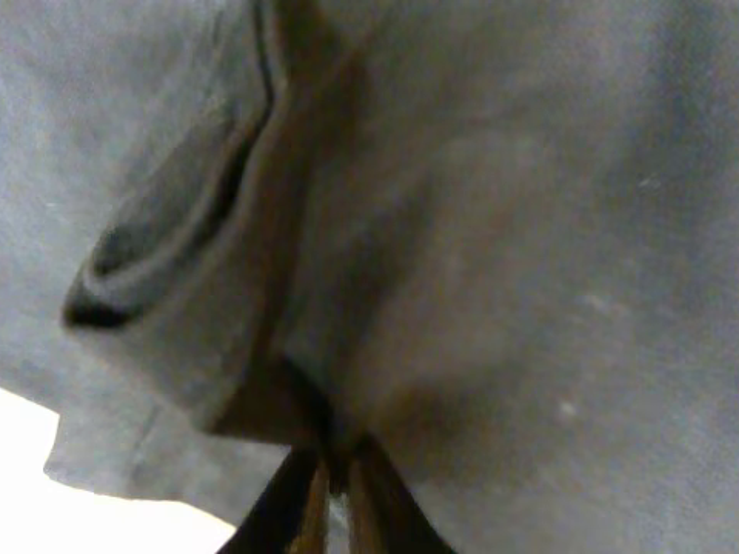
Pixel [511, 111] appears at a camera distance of 0.083m.
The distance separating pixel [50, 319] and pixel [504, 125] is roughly 0.114m.
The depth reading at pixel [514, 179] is 0.087m.
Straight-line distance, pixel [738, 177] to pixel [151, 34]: 0.099m.
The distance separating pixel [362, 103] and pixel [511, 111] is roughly 0.024m.
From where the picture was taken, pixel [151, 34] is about 0.081m away.
